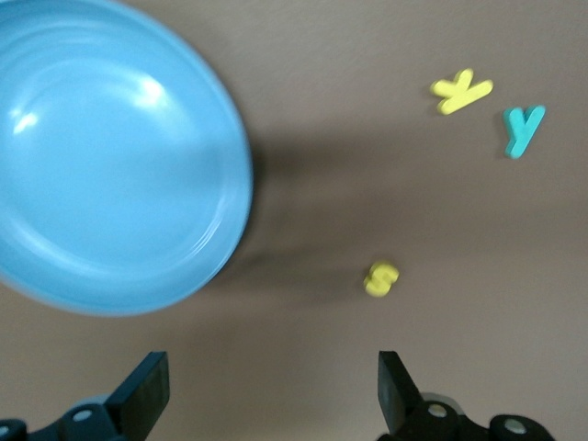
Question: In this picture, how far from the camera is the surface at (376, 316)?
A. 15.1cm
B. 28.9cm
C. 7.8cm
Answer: B

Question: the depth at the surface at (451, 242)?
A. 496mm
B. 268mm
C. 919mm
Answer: B

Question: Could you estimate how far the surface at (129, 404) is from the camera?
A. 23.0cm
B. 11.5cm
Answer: B

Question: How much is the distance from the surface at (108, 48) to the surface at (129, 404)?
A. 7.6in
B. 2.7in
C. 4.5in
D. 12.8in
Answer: A

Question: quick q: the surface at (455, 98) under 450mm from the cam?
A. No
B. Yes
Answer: B

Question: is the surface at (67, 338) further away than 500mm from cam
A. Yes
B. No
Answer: B

